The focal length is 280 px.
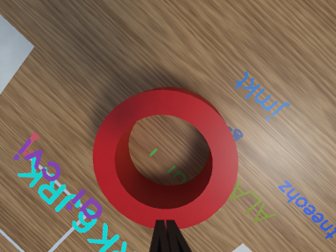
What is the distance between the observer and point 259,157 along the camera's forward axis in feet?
0.83

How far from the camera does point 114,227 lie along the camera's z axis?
0.919 ft

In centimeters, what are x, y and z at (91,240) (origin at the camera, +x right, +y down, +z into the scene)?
(-8.2, 12.3, 28.6)

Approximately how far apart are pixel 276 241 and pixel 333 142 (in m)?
0.10

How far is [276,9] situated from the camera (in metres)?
0.23

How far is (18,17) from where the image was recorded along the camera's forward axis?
0.25 metres

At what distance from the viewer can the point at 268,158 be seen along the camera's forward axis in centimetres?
25.2

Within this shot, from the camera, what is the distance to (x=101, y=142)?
0.701ft

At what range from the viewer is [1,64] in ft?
0.85

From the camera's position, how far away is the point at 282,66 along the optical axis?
0.24 metres

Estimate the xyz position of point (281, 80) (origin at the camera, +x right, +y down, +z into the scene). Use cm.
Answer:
(9.4, -3.8, 23.9)

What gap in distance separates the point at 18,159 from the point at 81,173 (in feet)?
0.23

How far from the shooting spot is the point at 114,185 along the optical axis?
8.64 inches

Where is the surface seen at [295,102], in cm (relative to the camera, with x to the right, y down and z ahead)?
(10.6, -2.0, 24.2)
